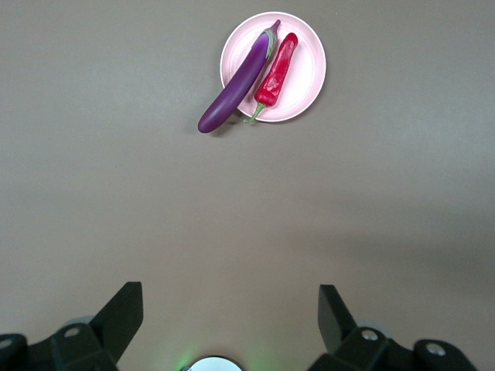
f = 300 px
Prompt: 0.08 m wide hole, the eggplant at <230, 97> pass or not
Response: Yes.

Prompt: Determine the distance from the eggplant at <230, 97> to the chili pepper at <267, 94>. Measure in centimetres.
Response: 6.8 cm.

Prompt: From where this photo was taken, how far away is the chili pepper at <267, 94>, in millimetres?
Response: 552 mm.

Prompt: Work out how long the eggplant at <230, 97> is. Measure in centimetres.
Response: 22.7 cm.

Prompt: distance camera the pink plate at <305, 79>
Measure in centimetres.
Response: 57.8 cm.

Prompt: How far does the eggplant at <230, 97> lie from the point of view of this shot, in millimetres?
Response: 538 mm.

